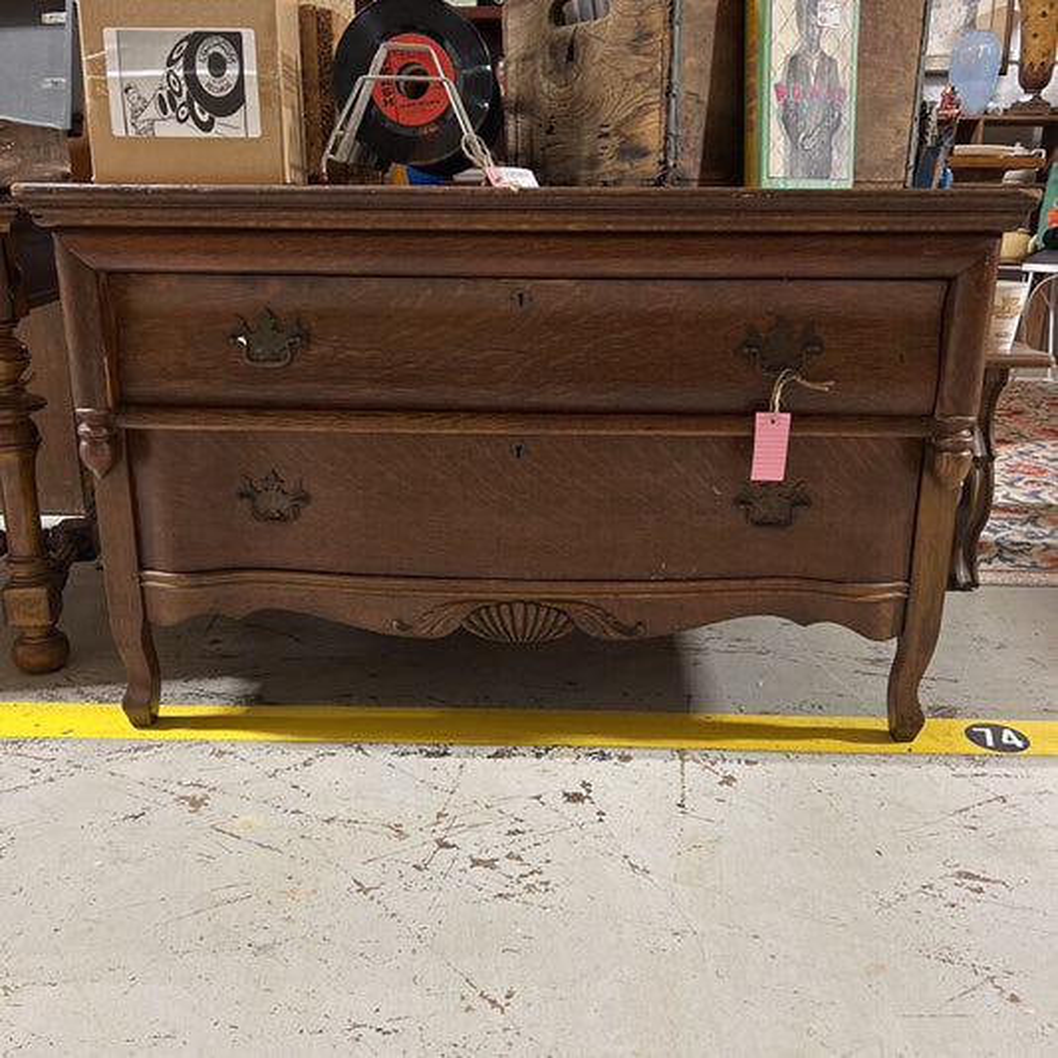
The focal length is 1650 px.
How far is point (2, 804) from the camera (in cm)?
174.1
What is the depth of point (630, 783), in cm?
178.9
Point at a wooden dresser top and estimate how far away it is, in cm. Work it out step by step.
Position in the image: (546, 207)
Edges: (14, 191), (1031, 207)
Apparent span = sqrt((1031 - 14)^2 + (207 - 191)^2) = 1017 px
Actual span: about 101.4 cm
Distance from the camera = focal length * actual span / apparent span = 1650 * 101.4 / 1017 = 164.5 cm
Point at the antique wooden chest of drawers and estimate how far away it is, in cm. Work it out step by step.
Position in the image: (529, 407)
Edges: (76, 399), (973, 407)
Apparent span = sqrt((973 - 76)^2 + (407 - 399)^2) = 897 px
Actual span: about 94.1 cm
Distance from the camera = focal length * actual span / apparent span = 1650 * 94.1 / 897 = 173.1 cm
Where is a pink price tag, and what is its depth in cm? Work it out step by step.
Position in the image: (771, 445)
Edges: (767, 479), (775, 413)
Apparent span = sqrt((775 - 767)^2 + (479 - 413)^2) = 66 px
Actual span: about 6.9 cm
Distance from the camera = focal length * actual span / apparent span = 1650 * 6.9 / 66 = 172.5 cm
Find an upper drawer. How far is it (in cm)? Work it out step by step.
Position in the image: (525, 340)
Edges: (120, 340), (935, 346)
Apparent span = sqrt((935 - 120)^2 + (346 - 340)^2) = 815 px
Actual span: about 84.8 cm
Distance from the camera = focal length * actual span / apparent span = 1650 * 84.8 / 815 = 171.7 cm
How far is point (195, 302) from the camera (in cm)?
171.4
